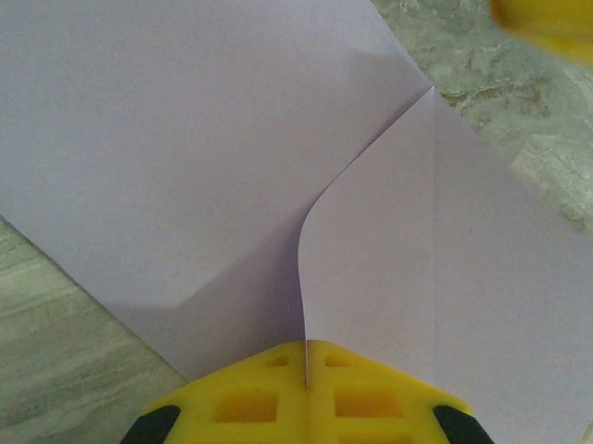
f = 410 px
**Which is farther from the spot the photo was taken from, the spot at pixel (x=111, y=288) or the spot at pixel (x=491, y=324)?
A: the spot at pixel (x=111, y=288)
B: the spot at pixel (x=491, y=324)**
B

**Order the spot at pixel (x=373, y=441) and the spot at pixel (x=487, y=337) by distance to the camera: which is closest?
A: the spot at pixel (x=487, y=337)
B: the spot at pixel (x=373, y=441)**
B

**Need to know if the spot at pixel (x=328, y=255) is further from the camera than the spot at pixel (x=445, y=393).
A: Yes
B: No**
A

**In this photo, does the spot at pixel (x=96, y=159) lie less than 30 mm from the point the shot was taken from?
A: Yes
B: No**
B

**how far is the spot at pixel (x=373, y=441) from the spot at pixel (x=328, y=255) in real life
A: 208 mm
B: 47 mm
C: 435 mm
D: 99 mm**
B

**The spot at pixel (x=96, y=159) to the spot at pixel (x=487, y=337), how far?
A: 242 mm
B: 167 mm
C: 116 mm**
C

